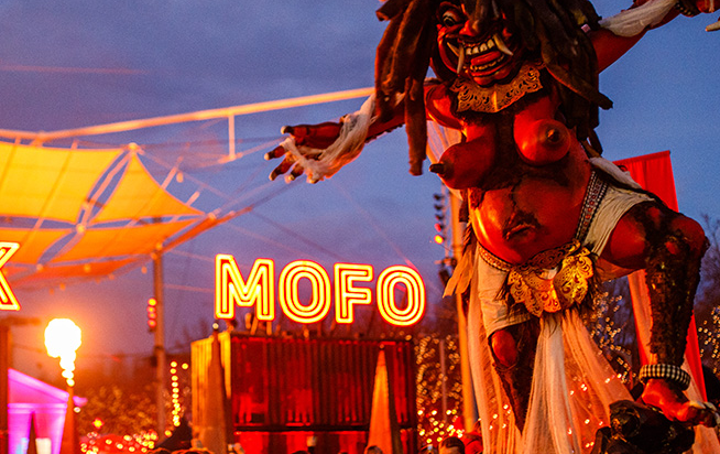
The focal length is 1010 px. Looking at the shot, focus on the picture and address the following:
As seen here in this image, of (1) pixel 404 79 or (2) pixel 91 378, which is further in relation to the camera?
(2) pixel 91 378

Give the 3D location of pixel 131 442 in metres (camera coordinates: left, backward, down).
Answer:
(8.66, -37.50, 8.17)

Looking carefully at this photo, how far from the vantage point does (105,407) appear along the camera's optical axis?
52.0 meters

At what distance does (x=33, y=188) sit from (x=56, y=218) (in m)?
2.12

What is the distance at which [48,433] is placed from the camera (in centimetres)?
3033

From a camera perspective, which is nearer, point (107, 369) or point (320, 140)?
point (320, 140)

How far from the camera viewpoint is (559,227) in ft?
19.8

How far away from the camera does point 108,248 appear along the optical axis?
34324mm

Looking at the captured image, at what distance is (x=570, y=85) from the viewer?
589 centimetres

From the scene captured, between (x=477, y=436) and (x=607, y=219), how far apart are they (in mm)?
3652

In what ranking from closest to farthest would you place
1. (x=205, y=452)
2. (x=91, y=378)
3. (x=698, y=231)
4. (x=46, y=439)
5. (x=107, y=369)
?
(x=698, y=231) < (x=205, y=452) < (x=46, y=439) < (x=91, y=378) < (x=107, y=369)

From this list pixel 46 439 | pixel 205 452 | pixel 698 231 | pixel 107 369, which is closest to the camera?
pixel 698 231

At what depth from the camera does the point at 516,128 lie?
6.09 metres

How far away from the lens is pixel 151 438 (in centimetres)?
3216

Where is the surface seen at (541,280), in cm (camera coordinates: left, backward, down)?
(-107, -617, 32)

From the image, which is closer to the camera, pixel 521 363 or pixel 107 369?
pixel 521 363

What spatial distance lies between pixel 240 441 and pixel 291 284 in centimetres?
470

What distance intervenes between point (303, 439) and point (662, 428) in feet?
71.8

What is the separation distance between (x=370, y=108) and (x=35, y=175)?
25022 millimetres

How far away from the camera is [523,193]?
240 inches

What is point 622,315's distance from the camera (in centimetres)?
3737

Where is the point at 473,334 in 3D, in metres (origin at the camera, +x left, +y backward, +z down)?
(-0.75, -6.75, 0.71)

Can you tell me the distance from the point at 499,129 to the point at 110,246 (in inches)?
1160
